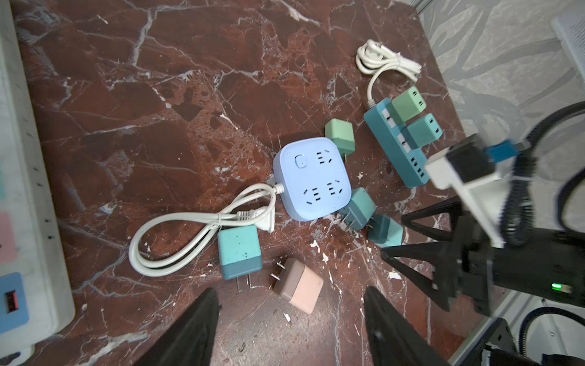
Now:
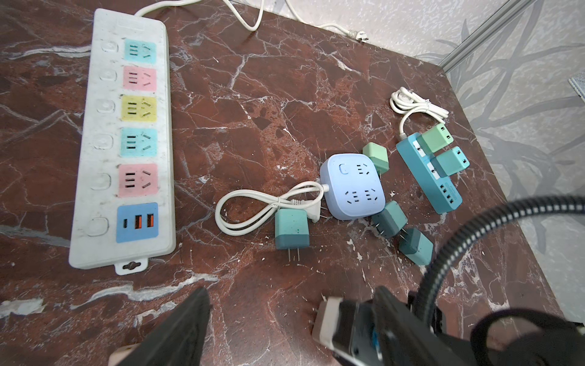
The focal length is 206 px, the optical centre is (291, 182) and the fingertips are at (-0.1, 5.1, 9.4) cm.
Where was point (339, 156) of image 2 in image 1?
[294, 144]
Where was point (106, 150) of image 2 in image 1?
out of view
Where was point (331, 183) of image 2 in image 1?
[285, 183]
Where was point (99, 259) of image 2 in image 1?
out of view
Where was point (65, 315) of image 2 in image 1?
out of view
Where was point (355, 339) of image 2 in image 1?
out of view
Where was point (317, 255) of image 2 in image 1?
[274, 270]
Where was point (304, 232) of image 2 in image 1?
[254, 254]
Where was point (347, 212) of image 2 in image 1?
[306, 215]
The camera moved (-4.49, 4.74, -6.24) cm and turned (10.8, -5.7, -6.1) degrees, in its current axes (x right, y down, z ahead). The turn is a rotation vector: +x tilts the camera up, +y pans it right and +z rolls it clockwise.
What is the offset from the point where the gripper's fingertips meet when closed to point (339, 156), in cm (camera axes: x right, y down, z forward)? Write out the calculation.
Match in image 1: (294, 144)
Lens distortion: small
Corrected for the turn = (294, 144) rotated by (-10.8, 5.7, 6.1) degrees = (316, 185)
Disparity in y = 185 - 156 = 29 px
Pixels from centre = 185 - 182 = 3 px
Depth = (focal length × move down - pixels from centre × move ahead) / disparity = (206 × 4.74 - 3 × (-6.24)) / 29 = (976.44 - (-18.72)) / 29 = 995.16 / 29 = 34.3 cm
Right of the camera ≈ 8.0 cm
Down from the camera ≈ -4.1 cm
From the fingertips = (right, down, depth) - fingertips = (8.0, -4.1, 34.3) - (-0.1, 5.1, 9.4) = (8.1, -9.2, 24.9) cm
Would the fingertips close on that exact spot? no
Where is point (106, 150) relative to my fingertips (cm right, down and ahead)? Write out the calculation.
Match in image 1: out of view, so can't triangulate
Estimated depth ≈ 21.4 cm
Right of the camera ≈ -19.3 cm
Down from the camera ≈ -3.1 cm
From the fingertips = (right, down, depth) - fingertips = (-19.3, -3.1, 21.4) - (-0.1, 5.1, 9.4) = (-19.2, -8.2, 12.0) cm
Would the fingertips close on that exact spot? no
